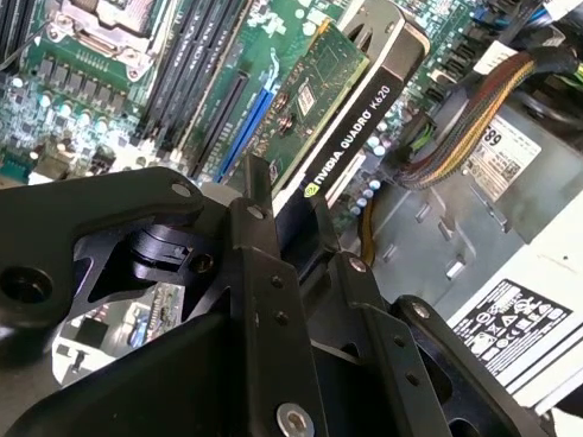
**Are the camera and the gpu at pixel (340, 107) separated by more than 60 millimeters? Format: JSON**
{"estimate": true}

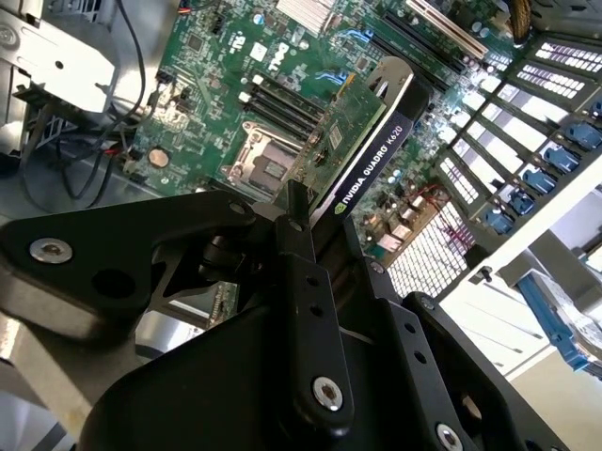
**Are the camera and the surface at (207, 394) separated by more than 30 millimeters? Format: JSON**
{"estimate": true}

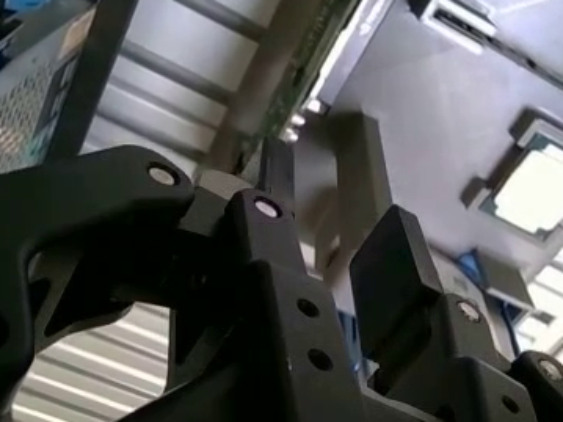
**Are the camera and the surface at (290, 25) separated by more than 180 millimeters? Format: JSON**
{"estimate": true}

